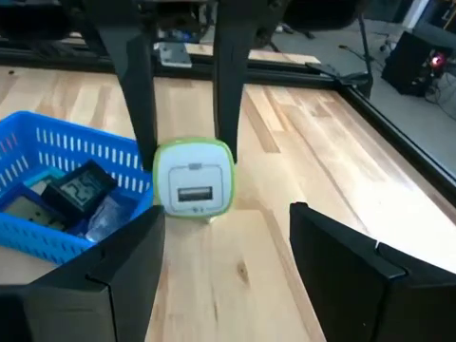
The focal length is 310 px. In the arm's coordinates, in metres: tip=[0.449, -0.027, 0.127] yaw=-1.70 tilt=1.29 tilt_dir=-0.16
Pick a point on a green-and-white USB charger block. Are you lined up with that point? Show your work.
Green-and-white USB charger block: pixel (194, 161)
Going straight down, the gripper lands: below the image
Offset right in the image ≈ -0.016 m
Offset up in the image ≈ 0.013 m
Image right, in the arm's axes = (cos(yaw), sin(yaw)) = (cos(-1.70), sin(-1.70)) = (-0.129, -0.992)
Image up, in the arm's axes = (-sin(yaw), cos(yaw)) = (0.992, -0.129)
Move = offset right · image right + offset up · image up = -0.016 · (-0.129, -0.992) + 0.013 · (0.992, -0.129) = (0.015, 0.014) m
Goal = tip + move = (0.449, -0.027) + (0.015, 0.014) = (0.464, -0.013) m
Length of the move = √(0.015² + 0.014²) = 0.021 m
Lined up (within 0.02 m)? 0.021 ≥ 0.02, so no
